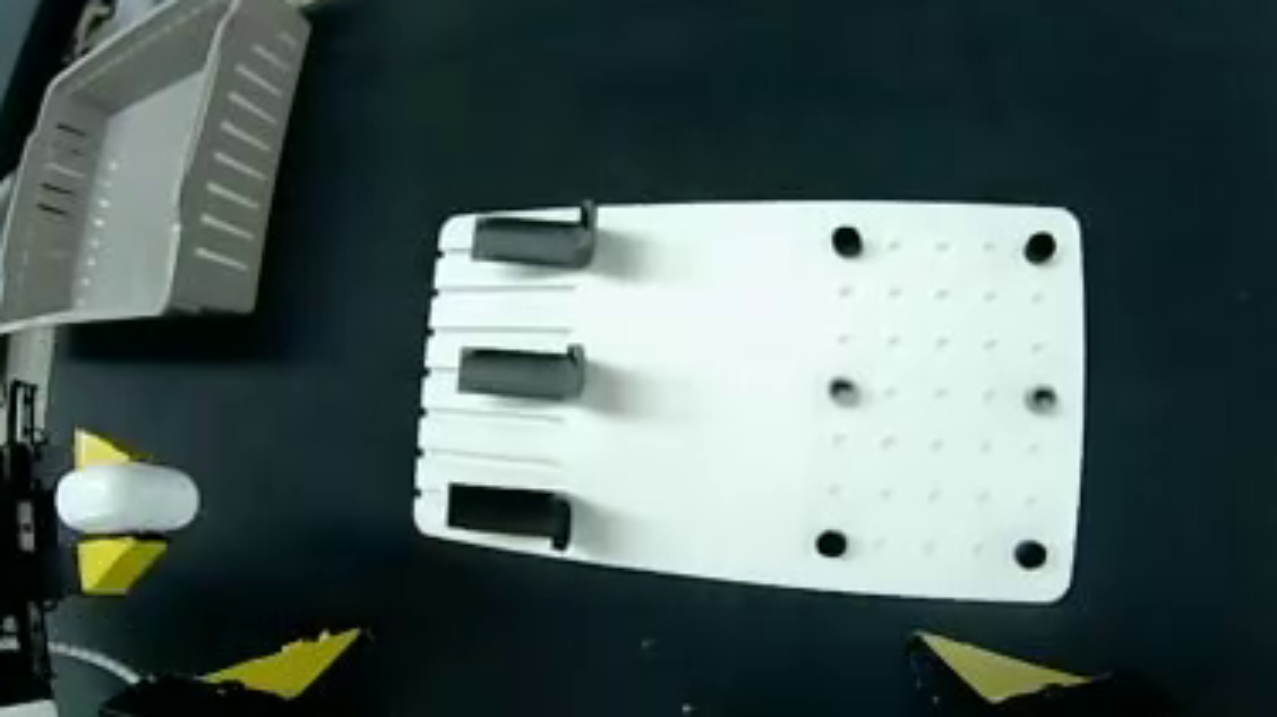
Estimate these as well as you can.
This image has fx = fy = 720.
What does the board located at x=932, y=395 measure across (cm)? 15.9 centimetres
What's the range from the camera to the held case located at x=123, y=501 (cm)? 19.1 centimetres
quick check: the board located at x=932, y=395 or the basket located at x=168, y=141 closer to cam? The board
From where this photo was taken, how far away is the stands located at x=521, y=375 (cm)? 29.7 centimetres
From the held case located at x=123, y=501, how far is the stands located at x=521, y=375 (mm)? 167 millimetres
